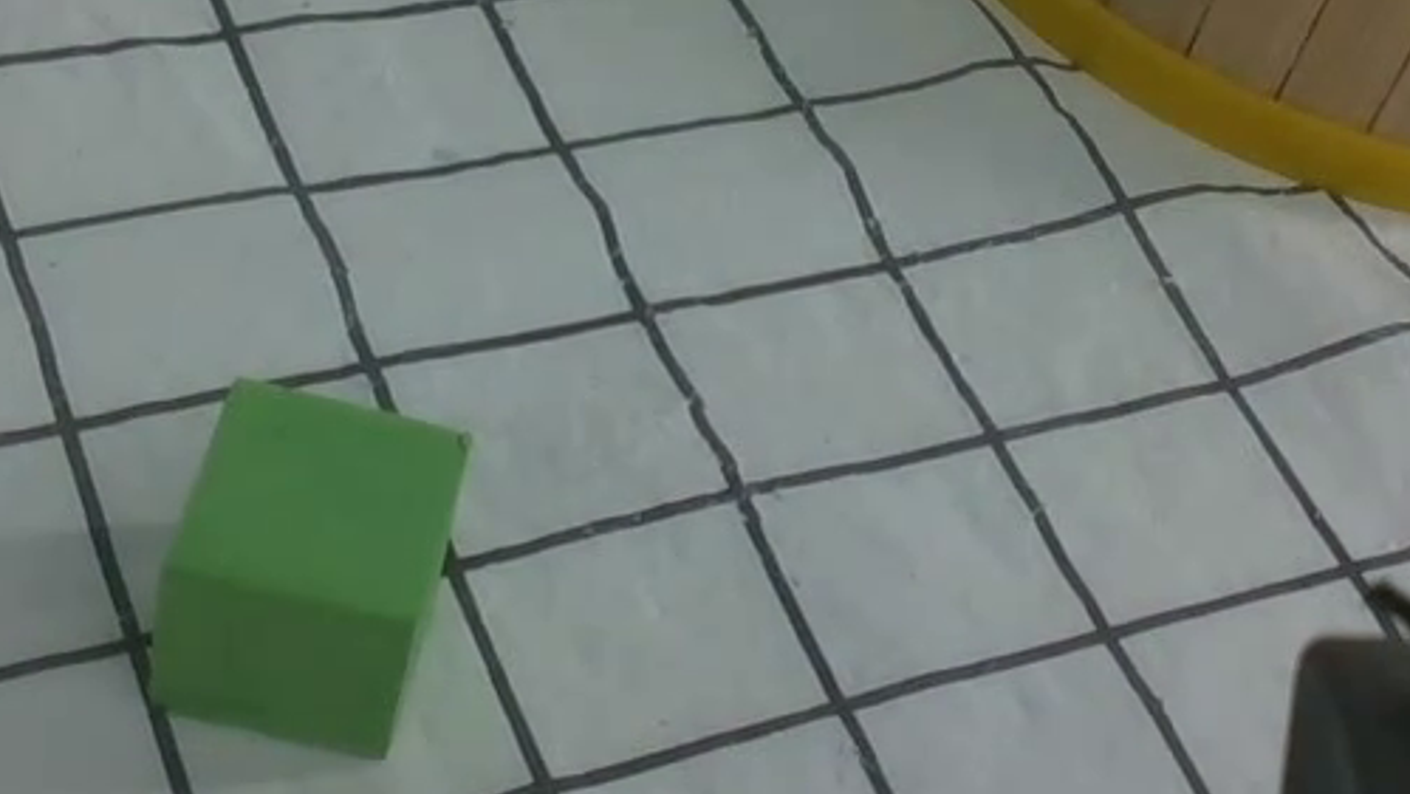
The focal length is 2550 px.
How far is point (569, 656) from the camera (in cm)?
38.7
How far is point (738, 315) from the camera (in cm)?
44.7
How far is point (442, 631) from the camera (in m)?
0.39
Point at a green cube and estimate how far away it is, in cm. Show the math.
Location: (329, 478)
Edges: (263, 730), (344, 403)
Apparent span = √((344 - 263)² + (730 - 403)²) = 337 px
Real span ≈ 4.8 cm
Distance = focal length × real span / apparent span = 2550 × 4.8 / 337 = 36.3 cm
